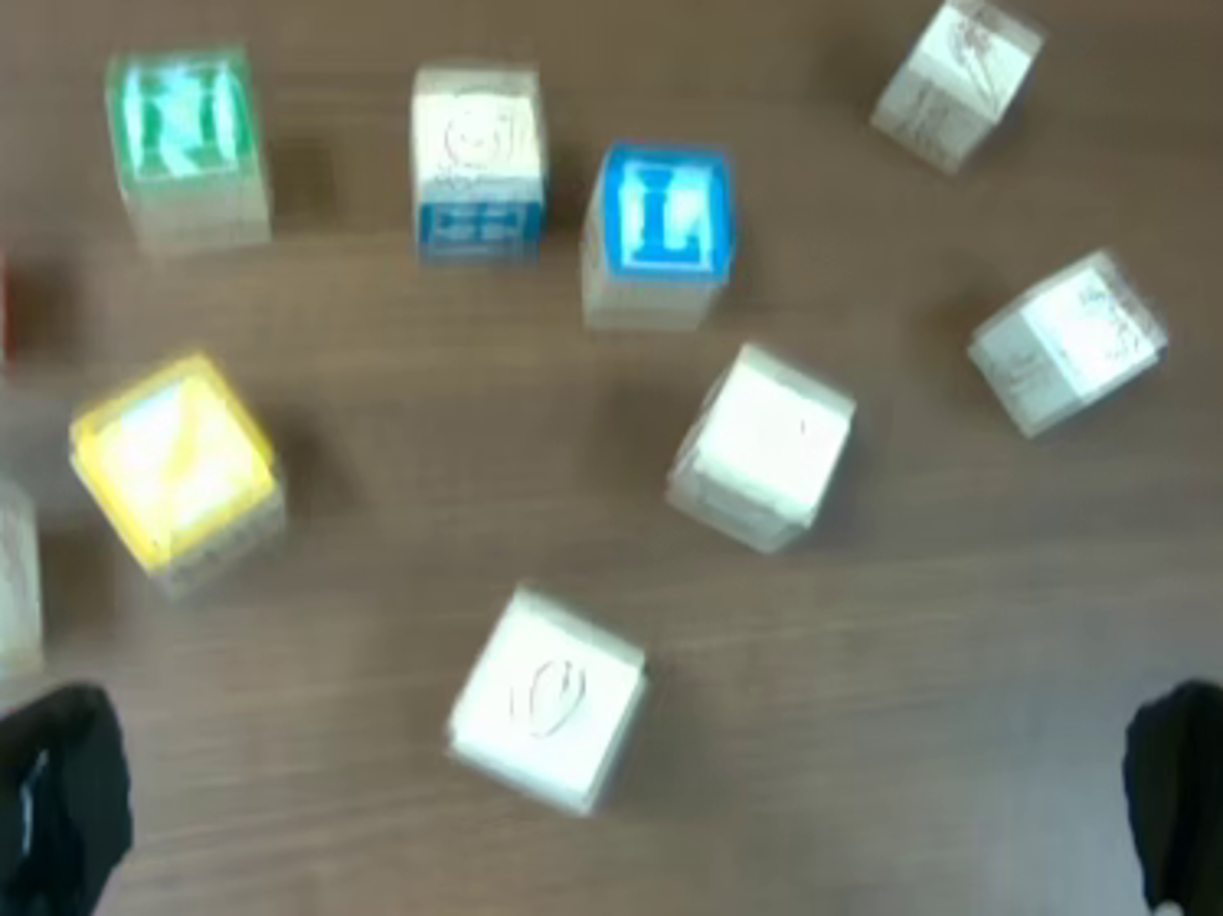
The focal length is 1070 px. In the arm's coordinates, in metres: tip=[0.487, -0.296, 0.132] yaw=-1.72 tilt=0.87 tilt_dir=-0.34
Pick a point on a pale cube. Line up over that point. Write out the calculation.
Pale cube: pixel (554, 691)
Spot straight below the gripper: (505, 768)
Gap right in the image ≈ 0.009 m
Gap up in the image ≈ 0.014 m
Image right, in the arm's axes = (cos(yaw), sin(yaw)) = (cos(-1.72), sin(-1.72)) = (-0.149, -0.989)
Image up, in the arm's axes = (-sin(yaw), cos(yaw)) = (0.989, -0.149)
Move = gap right · image right + gap up · image up = 0.009 · (-0.149, -0.989) + 0.014 · (0.989, -0.149) = (0.013, -0.011) m
Goal = tip + move = (0.487, -0.296) + (0.013, -0.011) = (0.500, -0.307) m
Length of the move = √(0.013² + (-0.011)²) = 0.017 m
Already lined up (within 0.02 m)? 0.017 < 0.02, so yes
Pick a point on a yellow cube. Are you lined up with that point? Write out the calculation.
Yellow cube: pixel (168, 443)
Spot straight below the gripper: (505, 768)
Gap right in the image ≈ -0.071 m
Gap up in the image ≈ 0.060 m
Image right, in the arm's axes = (cos(yaw), sin(yaw)) = (cos(-1.72), sin(-1.72)) = (-0.149, -0.989)
Image up, in the arm's axes = (-sin(yaw), cos(yaw)) = (0.989, -0.149)
Move = gap right · image right + gap up · image up = -0.071 · (-0.149, -0.989) + 0.060 · (0.989, -0.149) = (0.070, 0.061) m
Goal = tip + move = (0.487, -0.296) + (0.070, 0.061) = (0.557, -0.235) m
Length of the move = √(0.070² + 0.061²) = 0.093 m
Lined up (within 0.02 m)? 0.093 ≥ 0.02, so no
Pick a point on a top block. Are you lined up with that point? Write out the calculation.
Top block: pixel (482, 158)
Spot straight below the gripper: (505, 768)
Gap right in the image ≈ -0.013 m
Gap up in the image ≈ 0.136 m
Image right, in the arm's axes = (cos(yaw), sin(yaw)) = (cos(-1.72), sin(-1.72)) = (-0.149, -0.989)
Image up, in the arm's axes = (-sin(yaw), cos(yaw)) = (0.989, -0.149)
Move = gap right · image right + gap up · image up = -0.013 · (-0.149, -0.989) + 0.136 · (0.989, -0.149) = (0.136, -0.007) m
Goal = tip + move = (0.487, -0.296) + (0.136, -0.007) = (0.623, -0.303) m
Length of the move = √(0.136² + (-0.007)²) = 0.136 m
Lined up (within 0.02 m)? 0.136 ≥ 0.02, so no
